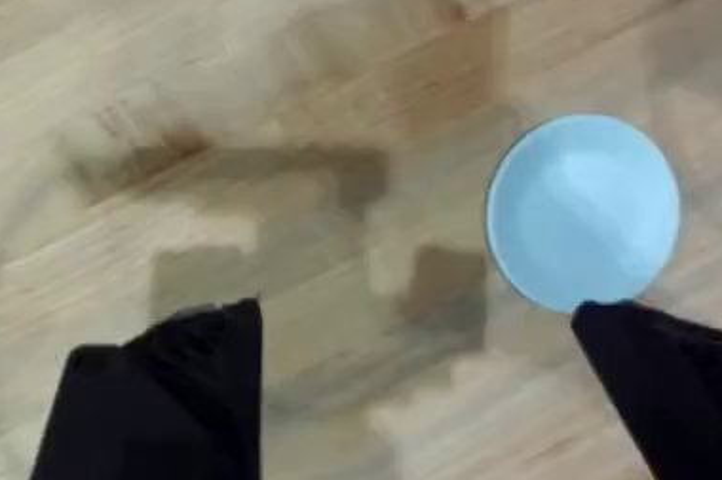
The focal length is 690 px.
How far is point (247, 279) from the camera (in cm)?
39.2
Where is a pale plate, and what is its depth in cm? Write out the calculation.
Position in the image: (584, 213)
Endpoints: (485, 231), (678, 190)
Size in pixels = √((678 − 485)² + (231 − 190)²) = 197 px
Physical size ≈ 11.6 cm
Depth = focal length × physical size ÷ size in pixels = 690 × 11.6 ÷ 197 = 40.6 cm
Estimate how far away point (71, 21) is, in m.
0.38
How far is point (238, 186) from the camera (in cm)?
38.8
